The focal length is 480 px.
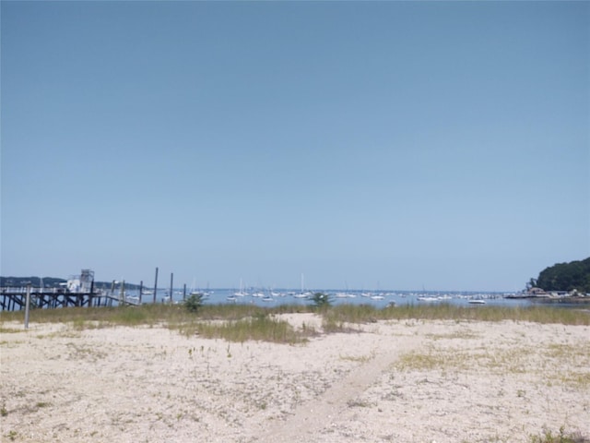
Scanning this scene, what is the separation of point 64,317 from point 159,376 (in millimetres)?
16881

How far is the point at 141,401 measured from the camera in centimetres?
873

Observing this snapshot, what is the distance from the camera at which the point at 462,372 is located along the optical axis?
11.4 metres

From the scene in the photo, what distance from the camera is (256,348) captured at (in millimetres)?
15117

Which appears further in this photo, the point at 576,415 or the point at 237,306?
the point at 237,306

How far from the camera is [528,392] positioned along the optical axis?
937 centimetres

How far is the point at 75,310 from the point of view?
30.2m

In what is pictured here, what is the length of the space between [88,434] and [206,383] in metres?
3.65

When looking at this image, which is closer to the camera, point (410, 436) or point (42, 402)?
point (410, 436)

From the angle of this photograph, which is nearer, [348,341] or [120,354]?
[120,354]

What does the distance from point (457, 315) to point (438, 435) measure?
819 inches

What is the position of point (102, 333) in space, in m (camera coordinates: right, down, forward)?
(-7.38, 4.30, 18.59)

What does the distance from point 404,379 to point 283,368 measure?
305 cm

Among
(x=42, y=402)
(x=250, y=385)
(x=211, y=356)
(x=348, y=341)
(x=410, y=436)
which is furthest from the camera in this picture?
(x=348, y=341)

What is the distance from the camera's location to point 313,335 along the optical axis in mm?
18328

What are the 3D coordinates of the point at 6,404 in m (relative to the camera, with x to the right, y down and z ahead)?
(-4.89, 3.11, 8.23)

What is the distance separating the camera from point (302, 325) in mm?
20125

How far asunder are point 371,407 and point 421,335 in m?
11.2

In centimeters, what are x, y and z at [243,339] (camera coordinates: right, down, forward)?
(-177, 407, 1678)

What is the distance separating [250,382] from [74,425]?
13.2 feet

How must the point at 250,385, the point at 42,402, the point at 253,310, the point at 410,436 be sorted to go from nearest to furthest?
the point at 410,436
the point at 42,402
the point at 250,385
the point at 253,310

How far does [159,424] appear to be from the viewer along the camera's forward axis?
745 centimetres

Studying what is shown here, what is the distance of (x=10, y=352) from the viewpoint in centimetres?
1361
